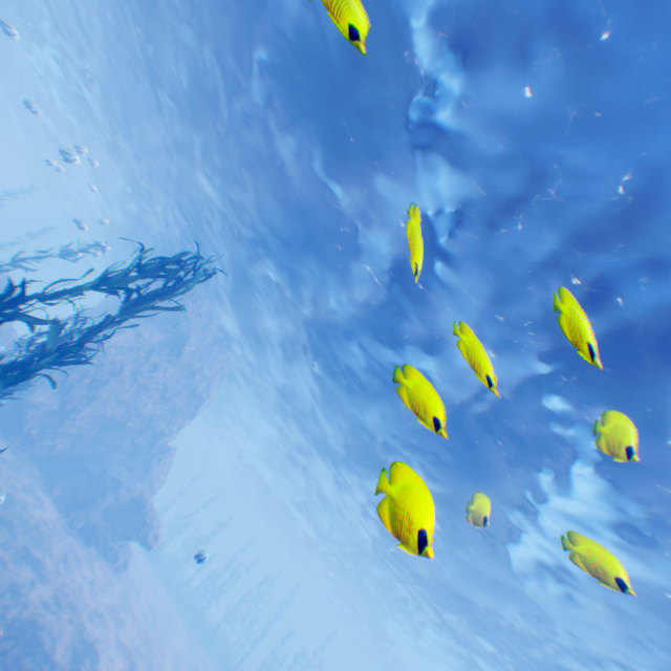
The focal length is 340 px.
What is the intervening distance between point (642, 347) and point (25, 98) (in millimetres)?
48402

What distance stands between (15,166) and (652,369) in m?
80.7

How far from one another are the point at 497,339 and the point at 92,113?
2843cm

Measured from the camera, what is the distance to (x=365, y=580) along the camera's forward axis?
32156mm

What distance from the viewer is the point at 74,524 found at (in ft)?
54.3

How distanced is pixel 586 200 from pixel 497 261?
224cm

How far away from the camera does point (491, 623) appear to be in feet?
61.7

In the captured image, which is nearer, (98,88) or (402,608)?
(98,88)

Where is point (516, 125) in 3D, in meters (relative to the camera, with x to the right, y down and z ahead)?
(3.82, -4.44, 7.09)

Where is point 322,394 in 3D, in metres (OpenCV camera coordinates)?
(-0.76, 3.41, 19.33)

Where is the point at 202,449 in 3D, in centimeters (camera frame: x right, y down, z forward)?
(-2621, 2248, 6631)

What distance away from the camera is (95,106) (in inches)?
840

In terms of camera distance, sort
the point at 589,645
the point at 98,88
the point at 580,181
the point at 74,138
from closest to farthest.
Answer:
1. the point at 580,181
2. the point at 589,645
3. the point at 98,88
4. the point at 74,138

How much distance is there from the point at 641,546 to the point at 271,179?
56.9 feet

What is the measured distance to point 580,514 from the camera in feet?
35.8

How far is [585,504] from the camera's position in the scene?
10578 millimetres

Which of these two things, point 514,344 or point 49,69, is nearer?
point 514,344

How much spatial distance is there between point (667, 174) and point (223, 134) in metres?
14.3

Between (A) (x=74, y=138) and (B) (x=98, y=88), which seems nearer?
(B) (x=98, y=88)

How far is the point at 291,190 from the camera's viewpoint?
12750 millimetres

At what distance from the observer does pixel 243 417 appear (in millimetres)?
33625

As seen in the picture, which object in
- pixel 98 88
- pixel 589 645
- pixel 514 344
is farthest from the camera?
pixel 98 88

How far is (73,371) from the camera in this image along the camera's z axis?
58.9 ft
